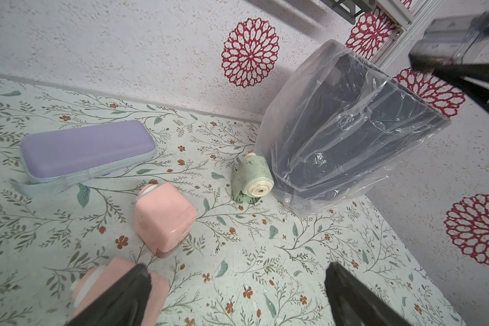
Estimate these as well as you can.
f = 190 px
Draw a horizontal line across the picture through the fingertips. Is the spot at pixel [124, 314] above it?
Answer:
No
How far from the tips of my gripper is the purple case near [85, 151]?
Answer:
11.6 inches
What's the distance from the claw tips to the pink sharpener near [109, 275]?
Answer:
5.8 inches
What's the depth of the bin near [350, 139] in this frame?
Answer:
12.0 inches
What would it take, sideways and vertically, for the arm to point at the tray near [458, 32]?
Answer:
Right 10.2 inches, up 4.7 inches
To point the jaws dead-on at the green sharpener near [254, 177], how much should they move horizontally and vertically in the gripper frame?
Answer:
Right 0.8 inches, down 3.2 inches
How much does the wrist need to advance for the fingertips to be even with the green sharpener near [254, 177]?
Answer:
9.1 inches
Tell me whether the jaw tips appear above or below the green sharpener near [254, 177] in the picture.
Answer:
Below
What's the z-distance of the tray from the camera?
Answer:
8.8 inches
